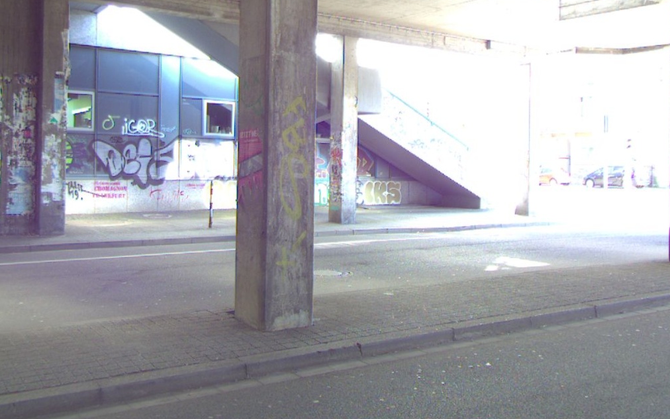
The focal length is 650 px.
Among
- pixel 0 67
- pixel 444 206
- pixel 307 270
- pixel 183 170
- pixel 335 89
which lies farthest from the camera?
pixel 444 206

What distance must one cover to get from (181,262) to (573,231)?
31.7ft

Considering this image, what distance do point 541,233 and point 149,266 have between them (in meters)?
8.96

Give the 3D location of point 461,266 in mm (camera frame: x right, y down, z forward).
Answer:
(1700, 734, 9249)

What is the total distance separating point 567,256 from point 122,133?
11.0 meters

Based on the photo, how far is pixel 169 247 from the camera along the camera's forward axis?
422 inches

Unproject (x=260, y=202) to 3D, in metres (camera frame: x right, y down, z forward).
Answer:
(-0.60, -0.06, 5.20)

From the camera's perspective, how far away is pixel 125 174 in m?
16.3

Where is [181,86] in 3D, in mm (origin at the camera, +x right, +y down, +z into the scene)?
(-4160, -3192, 17144)

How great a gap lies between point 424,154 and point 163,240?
1054 centimetres

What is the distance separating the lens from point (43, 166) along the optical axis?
460 inches

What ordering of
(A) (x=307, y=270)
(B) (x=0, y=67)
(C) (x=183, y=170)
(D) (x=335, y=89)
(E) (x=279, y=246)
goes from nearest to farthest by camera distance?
(E) (x=279, y=246), (A) (x=307, y=270), (B) (x=0, y=67), (D) (x=335, y=89), (C) (x=183, y=170)

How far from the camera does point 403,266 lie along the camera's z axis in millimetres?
9220

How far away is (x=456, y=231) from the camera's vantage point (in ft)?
47.9

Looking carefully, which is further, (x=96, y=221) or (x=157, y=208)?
(x=157, y=208)

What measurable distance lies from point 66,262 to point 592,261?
7.31 meters

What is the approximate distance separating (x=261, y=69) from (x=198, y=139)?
42.1 ft

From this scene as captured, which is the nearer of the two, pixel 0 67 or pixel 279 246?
pixel 279 246

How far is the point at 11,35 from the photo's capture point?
11292 mm

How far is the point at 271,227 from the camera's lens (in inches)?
208

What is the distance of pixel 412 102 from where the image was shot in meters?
22.3

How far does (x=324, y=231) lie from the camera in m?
13.9

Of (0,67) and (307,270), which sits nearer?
(307,270)
